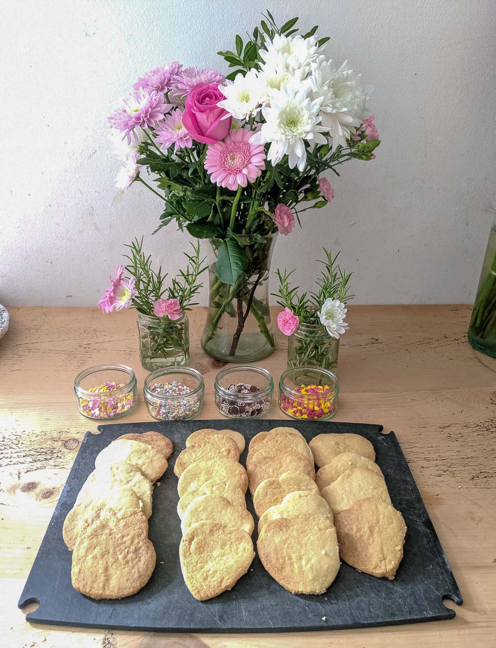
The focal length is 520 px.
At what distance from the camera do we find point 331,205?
1.28 metres

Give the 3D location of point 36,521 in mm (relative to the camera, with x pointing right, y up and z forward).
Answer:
(-324, -304, 795)

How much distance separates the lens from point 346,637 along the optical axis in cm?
65

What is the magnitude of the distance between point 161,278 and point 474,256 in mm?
830

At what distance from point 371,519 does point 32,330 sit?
0.93 m

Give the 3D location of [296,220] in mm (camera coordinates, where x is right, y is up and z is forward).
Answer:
(124, 263, 1318)

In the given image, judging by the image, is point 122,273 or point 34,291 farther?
point 34,291

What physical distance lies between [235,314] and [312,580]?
0.57m

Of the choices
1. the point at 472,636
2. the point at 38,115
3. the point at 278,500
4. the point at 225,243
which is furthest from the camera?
the point at 38,115

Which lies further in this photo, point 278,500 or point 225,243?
point 225,243

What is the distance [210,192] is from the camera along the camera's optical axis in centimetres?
94

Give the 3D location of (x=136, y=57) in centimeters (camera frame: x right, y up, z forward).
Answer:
(-24, 58, 112)

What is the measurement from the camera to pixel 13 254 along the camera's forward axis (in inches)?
51.6

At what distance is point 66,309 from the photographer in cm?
139

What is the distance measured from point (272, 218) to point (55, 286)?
2.24 ft

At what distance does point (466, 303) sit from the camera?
1455 millimetres

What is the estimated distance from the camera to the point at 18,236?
4.22 feet

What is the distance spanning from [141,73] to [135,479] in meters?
0.86

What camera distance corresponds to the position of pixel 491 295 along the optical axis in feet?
3.82

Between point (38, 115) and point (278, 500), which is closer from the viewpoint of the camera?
point (278, 500)

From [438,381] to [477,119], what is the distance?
63 cm

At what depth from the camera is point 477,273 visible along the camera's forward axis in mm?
1413

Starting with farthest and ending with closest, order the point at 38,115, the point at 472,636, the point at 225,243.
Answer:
the point at 38,115
the point at 225,243
the point at 472,636
